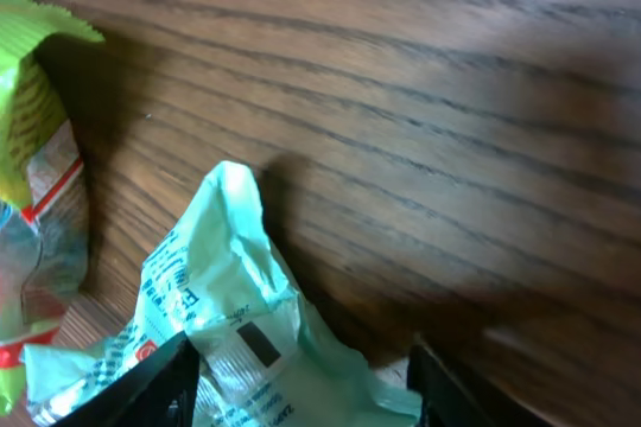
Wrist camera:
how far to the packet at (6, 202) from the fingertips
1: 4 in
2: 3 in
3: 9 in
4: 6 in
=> 1
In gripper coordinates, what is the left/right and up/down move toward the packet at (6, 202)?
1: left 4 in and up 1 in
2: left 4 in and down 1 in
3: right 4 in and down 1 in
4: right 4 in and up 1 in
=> 1
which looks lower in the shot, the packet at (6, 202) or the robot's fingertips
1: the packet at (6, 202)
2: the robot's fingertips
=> 2
